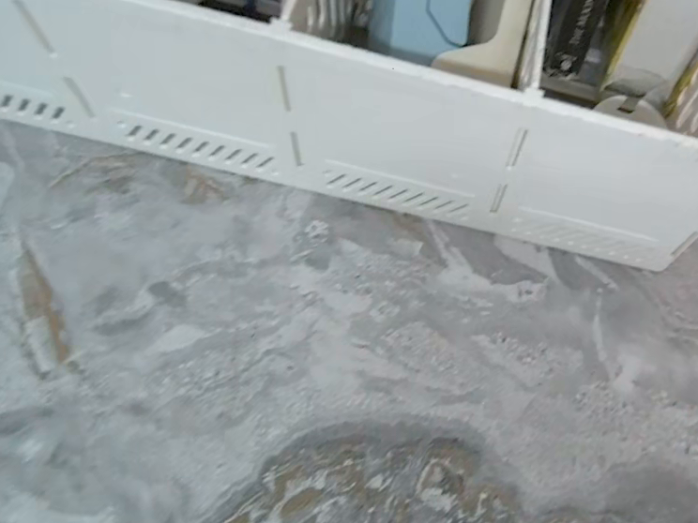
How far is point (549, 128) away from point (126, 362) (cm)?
17.6

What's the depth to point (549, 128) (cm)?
20.3

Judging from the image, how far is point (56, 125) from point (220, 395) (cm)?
12.9

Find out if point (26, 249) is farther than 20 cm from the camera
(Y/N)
Y.

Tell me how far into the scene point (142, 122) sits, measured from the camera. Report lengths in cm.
28.1

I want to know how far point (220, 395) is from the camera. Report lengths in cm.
26.0

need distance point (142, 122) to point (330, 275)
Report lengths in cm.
9.2

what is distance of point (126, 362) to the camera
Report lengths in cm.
26.7

